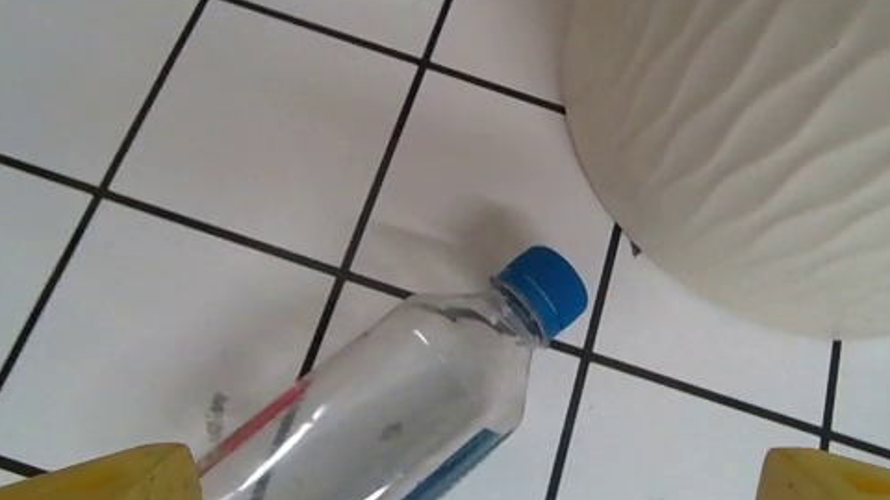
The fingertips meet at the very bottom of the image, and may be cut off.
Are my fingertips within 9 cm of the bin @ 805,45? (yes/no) No
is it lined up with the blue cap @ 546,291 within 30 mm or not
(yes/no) No
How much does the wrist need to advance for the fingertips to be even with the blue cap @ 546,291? 14.5 cm
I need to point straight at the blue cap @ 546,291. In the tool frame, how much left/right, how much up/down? 2.5 cm right and 6.3 cm down
